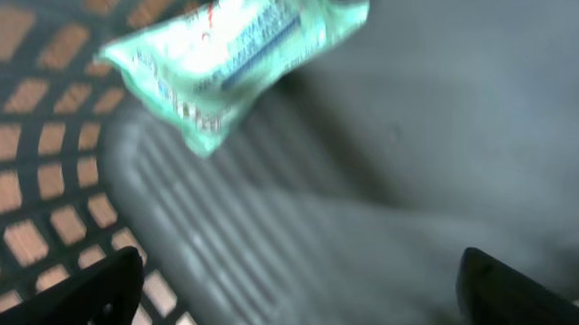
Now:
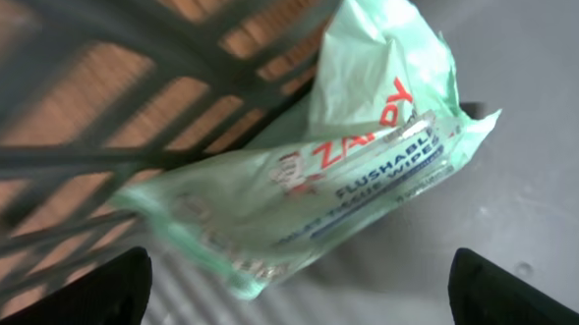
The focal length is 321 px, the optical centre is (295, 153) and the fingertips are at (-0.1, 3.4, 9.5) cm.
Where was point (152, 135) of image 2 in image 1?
[113, 5]
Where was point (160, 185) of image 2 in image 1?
[125, 46]
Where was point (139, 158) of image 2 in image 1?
[108, 23]
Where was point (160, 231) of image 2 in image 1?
[132, 85]
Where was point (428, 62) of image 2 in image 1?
out of view
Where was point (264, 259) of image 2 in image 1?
[196, 105]
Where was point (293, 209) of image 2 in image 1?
[199, 59]
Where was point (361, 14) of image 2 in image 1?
out of view
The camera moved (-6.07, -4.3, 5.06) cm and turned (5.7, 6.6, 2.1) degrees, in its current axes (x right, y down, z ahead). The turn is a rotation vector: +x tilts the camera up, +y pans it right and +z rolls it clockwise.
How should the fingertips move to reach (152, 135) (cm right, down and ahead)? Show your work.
Match in image 1: (113, 5)
Lens distortion: small
Without the rotation = (113, 5) rotated by (-5.7, -6.6, -2.1) degrees = (64, 40)
Parallax in y = 40 - 135 = -95 px
Pixels from centre = 40 - 153 = -113 px
Depth = (focal length × move down - pixels from centre × move ahead) / parallax = (321 × (-4.3) - (-113) × 5.06) / (-95) = (-1380.3 - (-571.78)) / (-95) = -808.52 / (-95) = 8.5 cm
Right of the camera = (x - centre x) × depth / focal length = (152 - 295) × 8.5 / 321 = -3.8 cm
Down from the camera = (y - centre y) × depth / focal length = (135 - 153) × 8.5 / 321 = -0.5 cm
Offset = (right, down, depth) - fingertips = (-3.8, -0.5, 8.5) - (-0.1, 3.4, 9.5) = (-3.7, -3.9, -1.0) cm
Between the fingers? no
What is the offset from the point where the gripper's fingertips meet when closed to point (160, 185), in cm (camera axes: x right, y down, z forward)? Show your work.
Match in image 1: (125, 46)
Lens distortion: small
Without the rotation = (125, 46) rotated by (-5.7, -6.6, -2.1) degrees = (77, 81)
Parallax in y = 81 - 185 = -104 px
Pixels from centre = 81 - 153 = -72 px
Depth = (focal length × move down - pixels from centre × move ahead) / parallax = (321 × (-4.3) - (-72) × 5.06) / (-104) = (-1380.3 - (-364.32)) / (-104) = -1015.98 / (-104) = 9.8 cm
Right of the camera = (x - centre x) × depth / focal length = (160 - 295) × 9.8 / 321 = -4.1 cm
Down from the camera = (y - centre y) × depth / focal length = (185 - 153) × 9.8 / 321 = 1.0 cm
Offset = (right, down, depth) - fingertips = (-4.1, 1.0, 9.8) - (-0.1, 3.4, 9.5) = (-4.0, -2.4, 0.3) cm
Between the fingers? no
